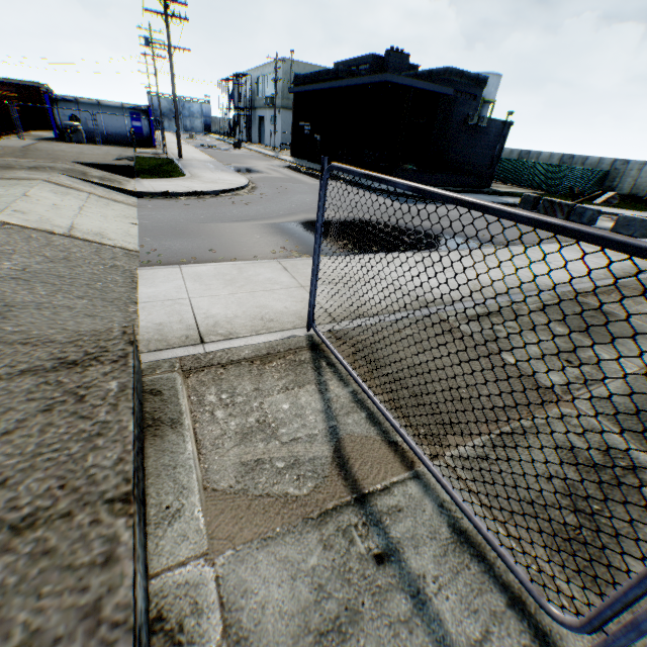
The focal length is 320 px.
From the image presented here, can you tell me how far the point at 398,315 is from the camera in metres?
5.30

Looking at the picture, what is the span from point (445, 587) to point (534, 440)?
186 cm

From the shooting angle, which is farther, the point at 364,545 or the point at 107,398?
the point at 107,398

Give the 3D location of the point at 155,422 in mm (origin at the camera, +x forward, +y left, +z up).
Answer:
(2961, 1541, -902)

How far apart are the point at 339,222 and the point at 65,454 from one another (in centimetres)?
1064

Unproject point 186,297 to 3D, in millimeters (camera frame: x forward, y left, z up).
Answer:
(5074, 2149, 404)

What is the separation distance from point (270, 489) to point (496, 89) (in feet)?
206

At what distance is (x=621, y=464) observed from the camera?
311 centimetres

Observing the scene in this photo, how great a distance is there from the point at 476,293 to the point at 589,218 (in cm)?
1545

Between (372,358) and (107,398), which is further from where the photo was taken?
(372,358)

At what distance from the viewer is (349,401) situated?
3.45m

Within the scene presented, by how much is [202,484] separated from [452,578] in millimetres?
1869

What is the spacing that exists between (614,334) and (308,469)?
19.6 ft

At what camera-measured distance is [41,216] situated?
22.1ft

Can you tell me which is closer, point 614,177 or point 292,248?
point 292,248

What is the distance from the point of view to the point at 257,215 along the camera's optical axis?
36.4ft

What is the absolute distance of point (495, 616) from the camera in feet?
6.49

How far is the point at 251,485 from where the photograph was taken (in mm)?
2531

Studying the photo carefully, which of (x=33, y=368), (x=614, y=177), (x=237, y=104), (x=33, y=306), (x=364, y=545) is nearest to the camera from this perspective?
(x=364, y=545)

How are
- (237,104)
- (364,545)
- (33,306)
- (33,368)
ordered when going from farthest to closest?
(237,104) > (33,306) > (33,368) > (364,545)

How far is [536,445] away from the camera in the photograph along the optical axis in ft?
10.5

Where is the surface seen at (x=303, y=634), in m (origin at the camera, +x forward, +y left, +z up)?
(1.81, 0.11, -1.74)

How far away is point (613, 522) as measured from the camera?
102 inches
